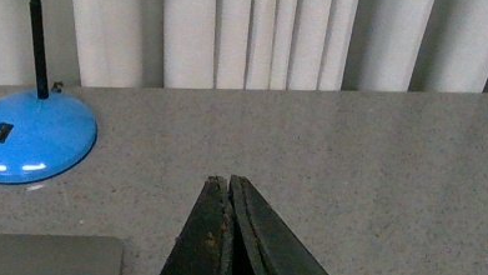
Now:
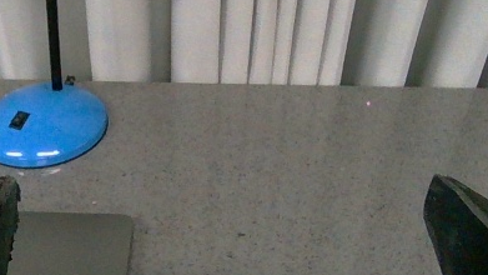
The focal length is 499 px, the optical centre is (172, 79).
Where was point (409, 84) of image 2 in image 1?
[413, 89]
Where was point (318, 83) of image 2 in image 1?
[318, 88]
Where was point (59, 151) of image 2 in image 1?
[45, 165]
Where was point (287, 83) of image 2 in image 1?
[286, 88]
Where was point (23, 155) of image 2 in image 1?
[6, 169]
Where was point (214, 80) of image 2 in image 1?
[209, 86]
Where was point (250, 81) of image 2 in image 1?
[247, 87]
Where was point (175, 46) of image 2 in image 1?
[168, 51]
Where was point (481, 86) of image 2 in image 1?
[487, 91]
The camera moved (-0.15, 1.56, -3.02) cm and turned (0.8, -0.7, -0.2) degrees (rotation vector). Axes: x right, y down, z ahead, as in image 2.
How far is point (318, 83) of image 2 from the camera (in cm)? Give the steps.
Match in image 1: (318, 88)
Lens distortion: small
Corrected for the turn = (318, 88) rotated by (-0.8, 0.7, 0.2) degrees = (325, 96)
Disparity in y = 96 - 83 = 13 px
Pixels from centre = 96 - 79 = 17 px
Depth = (focal length * move down - pixels from centre * move ahead) / disparity = (499 * 1.56 - 17 * (-3.02)) / 13 = (778.44 - (-51.34)) / 13 = 829.78 / 13 = 63.8 cm
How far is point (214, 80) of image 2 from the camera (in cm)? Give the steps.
Match in image 1: (209, 86)
Lens distortion: small
Corrected for the turn = (209, 86) rotated by (-0.8, 0.7, 0.2) degrees = (215, 93)
Disparity in y = 93 - 80 = 13 px
Pixels from centre = 93 - 79 = 14 px
Depth = (focal length * move down - pixels from centre * move ahead) / disparity = (499 * 1.56 - 14 * (-3.02)) / 13 = (778.44 - (-42.28)) / 13 = 820.72 / 13 = 63.1 cm
